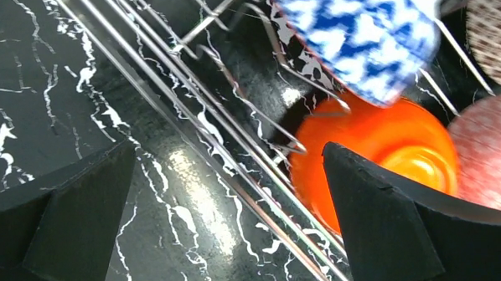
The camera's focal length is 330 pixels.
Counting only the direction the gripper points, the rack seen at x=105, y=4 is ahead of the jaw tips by 13.9 centimeters.
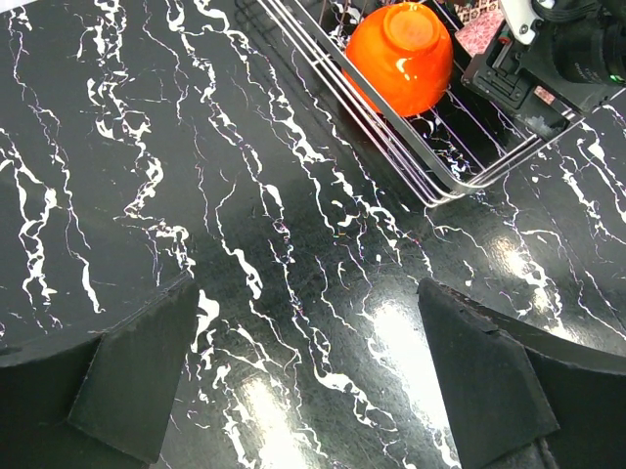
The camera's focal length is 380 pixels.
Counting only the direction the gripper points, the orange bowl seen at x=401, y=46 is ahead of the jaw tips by 26.4 centimeters.
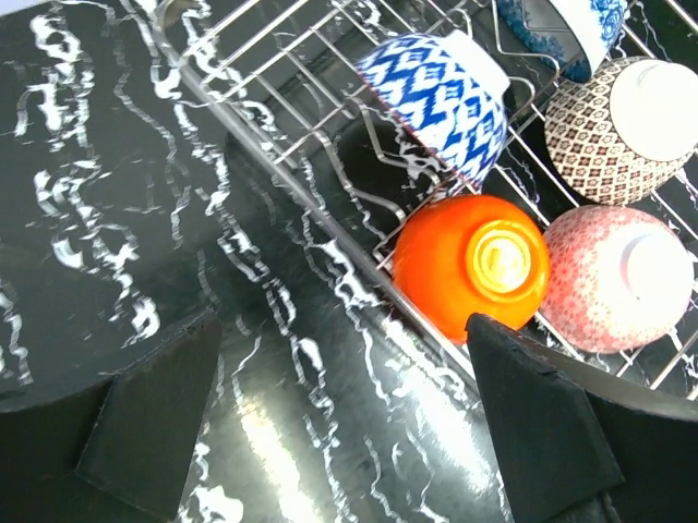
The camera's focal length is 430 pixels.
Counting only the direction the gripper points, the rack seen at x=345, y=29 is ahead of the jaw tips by 30.5 centimeters.
